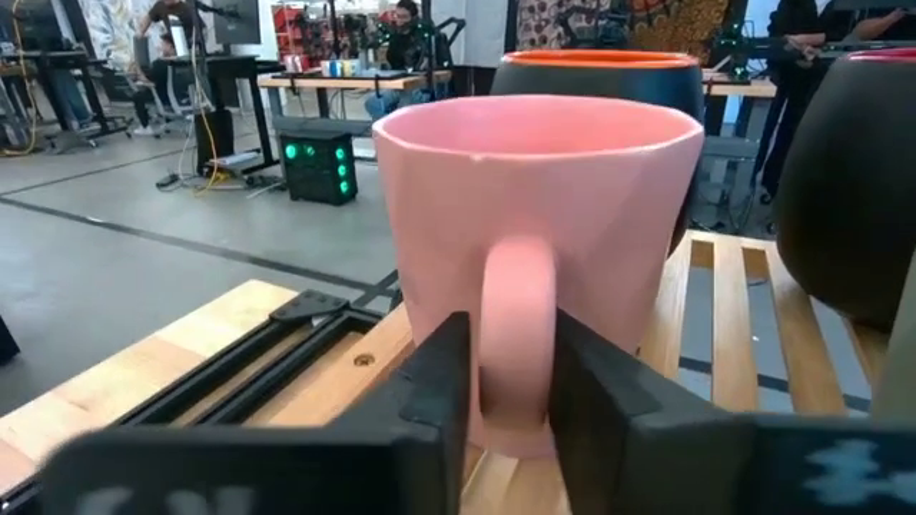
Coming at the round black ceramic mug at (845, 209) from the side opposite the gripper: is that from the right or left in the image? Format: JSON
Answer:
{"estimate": "right"}
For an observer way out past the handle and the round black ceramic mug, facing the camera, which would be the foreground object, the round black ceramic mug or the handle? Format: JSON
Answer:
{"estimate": "the round black ceramic mug"}
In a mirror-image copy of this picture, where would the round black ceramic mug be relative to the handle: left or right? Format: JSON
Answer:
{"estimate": "left"}
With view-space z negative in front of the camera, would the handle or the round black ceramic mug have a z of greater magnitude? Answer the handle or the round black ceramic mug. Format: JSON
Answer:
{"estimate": "the round black ceramic mug"}
